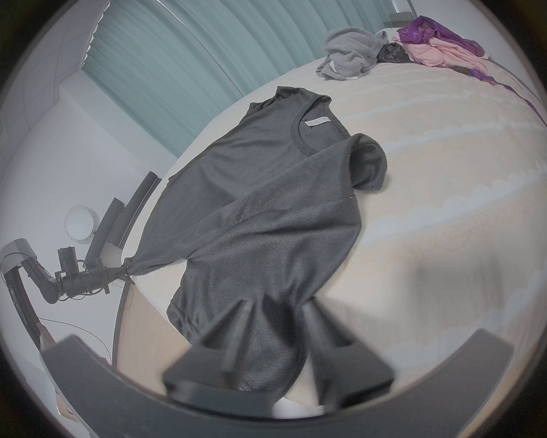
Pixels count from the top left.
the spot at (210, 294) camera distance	14.7 centimeters.
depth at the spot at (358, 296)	7.2 centimeters.
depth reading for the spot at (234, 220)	18.1 centimeters.
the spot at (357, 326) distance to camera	6.3 centimeters.
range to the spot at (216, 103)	134.0 centimeters.
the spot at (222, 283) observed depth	15.0 centimeters.
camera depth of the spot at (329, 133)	15.1 centimeters.
